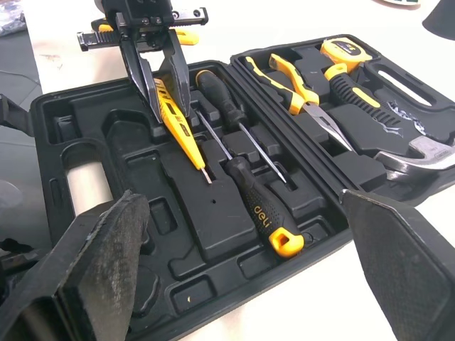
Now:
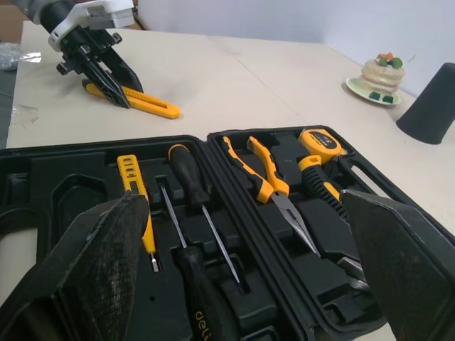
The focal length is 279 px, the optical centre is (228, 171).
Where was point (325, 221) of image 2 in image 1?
[359, 123]
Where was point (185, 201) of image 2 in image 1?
[222, 121]
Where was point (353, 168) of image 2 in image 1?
[380, 72]
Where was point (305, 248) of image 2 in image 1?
[342, 148]
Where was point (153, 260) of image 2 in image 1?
[205, 173]
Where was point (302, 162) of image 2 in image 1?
[328, 72]
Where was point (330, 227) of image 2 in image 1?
[364, 128]
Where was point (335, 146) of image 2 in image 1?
[359, 53]
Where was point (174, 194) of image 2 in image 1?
[210, 116]
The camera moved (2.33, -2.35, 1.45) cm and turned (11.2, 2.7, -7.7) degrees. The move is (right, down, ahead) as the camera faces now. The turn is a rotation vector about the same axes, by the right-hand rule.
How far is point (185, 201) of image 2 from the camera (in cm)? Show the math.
In image 1: (222, 121)
Lens distortion: small
Corrected for the turn = (222, 121) rotated by (-11.2, -2.7, 7.7) degrees = (212, 175)
Disparity in x = 212 - 185 = 27 px
Pixels from centre = 212 - 228 = -16 px
Depth = (focal length × move right - pixels from centre × move ahead) / disparity = (279 × 2.33 - (-16) × 1.45) / 27 = (650.07 - (-23.2)) / 27 = 673.27 / 27 = 24.9 cm
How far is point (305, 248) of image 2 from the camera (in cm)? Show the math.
In image 1: (342, 148)
Lens distortion: small
Corrected for the turn = (342, 148) rotated by (-11.2, -2.7, 7.7) degrees = (326, 217)
Disparity in y = 217 - 248 = -31 px
Pixels from centre = 217 - 171 = 46 px
Depth = (focal length × move down - pixels from centre × move ahead) / disparity = (279 × (-2.35) - 46 × 1.45) / (-31) = (-655.65 - 66.7) / (-31) = -722.35 / (-31) = 23.3 cm
